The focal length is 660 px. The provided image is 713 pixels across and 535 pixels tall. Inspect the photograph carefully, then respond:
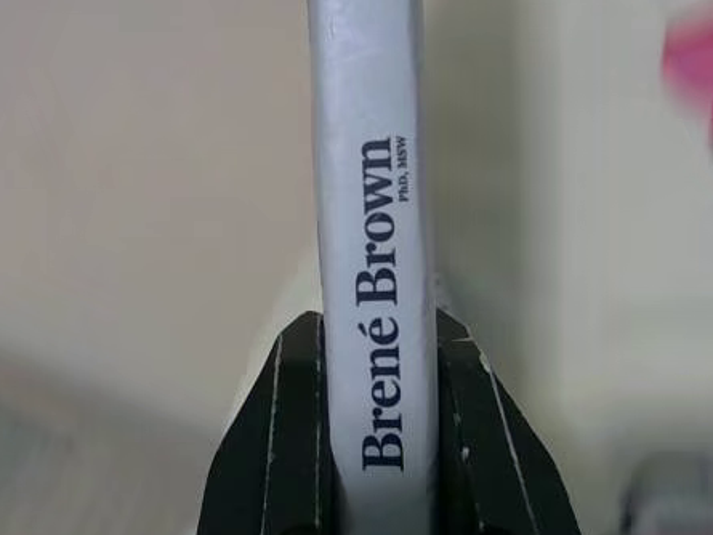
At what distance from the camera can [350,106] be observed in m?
0.074

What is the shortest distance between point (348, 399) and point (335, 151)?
2.8 cm

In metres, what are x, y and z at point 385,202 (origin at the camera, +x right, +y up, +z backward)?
(0.003, 0.007, -0.073)

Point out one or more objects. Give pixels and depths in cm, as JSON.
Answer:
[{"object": "slim grey-white book", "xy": [362, 181], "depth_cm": 7.3}]

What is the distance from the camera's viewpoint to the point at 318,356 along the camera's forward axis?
0.082 metres

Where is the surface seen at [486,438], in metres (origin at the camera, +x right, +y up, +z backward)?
(0.014, -0.018, -0.072)

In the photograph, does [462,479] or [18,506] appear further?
[18,506]

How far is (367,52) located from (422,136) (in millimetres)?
12

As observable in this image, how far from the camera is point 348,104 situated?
0.074 m

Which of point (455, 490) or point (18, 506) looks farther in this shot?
point (18, 506)

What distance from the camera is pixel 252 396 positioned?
77 mm

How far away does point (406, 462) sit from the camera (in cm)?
7.2

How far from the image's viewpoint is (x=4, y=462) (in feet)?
2.843

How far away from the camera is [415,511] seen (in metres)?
0.073

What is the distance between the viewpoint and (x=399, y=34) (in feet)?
0.246
